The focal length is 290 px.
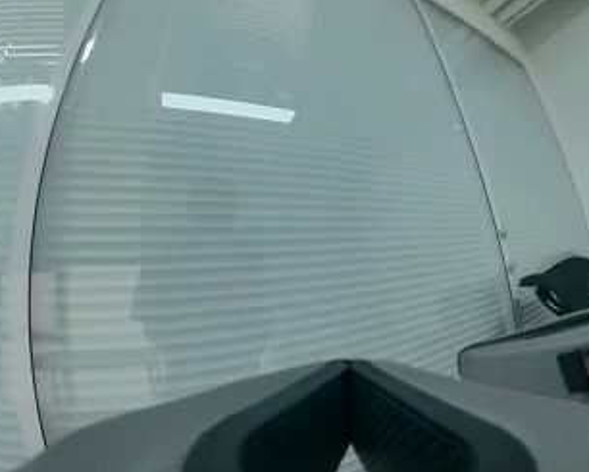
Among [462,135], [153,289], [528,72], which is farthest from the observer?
[528,72]

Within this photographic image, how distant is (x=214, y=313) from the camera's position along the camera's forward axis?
1.399ft

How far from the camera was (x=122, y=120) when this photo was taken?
17.29 inches

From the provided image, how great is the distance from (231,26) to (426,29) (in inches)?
31.00

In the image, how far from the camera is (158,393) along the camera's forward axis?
373mm

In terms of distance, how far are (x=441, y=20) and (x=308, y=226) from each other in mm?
1196

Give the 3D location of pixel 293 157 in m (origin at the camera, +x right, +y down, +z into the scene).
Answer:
(-0.004, -0.149, 0.536)

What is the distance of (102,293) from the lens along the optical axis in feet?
1.245

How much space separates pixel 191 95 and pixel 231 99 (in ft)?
0.247

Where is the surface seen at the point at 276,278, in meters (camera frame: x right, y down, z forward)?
(-0.030, 0.069, 0.471)

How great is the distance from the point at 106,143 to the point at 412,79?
0.794 meters

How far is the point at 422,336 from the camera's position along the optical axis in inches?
21.32

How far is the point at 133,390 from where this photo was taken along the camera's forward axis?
36.3 cm

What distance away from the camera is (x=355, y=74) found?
65.6 cm

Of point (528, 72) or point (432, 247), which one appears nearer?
point (432, 247)

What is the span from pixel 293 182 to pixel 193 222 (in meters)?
0.189

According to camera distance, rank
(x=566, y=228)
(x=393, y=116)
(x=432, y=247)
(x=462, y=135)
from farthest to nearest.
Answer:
1. (x=566, y=228)
2. (x=462, y=135)
3. (x=393, y=116)
4. (x=432, y=247)

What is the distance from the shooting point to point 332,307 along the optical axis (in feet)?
1.612

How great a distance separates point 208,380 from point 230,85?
1.681 ft

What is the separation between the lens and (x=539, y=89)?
51.16 inches

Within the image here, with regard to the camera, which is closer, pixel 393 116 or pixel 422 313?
pixel 422 313

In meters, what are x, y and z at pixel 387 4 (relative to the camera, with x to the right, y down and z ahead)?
(0.314, -0.842, 0.829)

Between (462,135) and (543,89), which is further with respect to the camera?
(543,89)
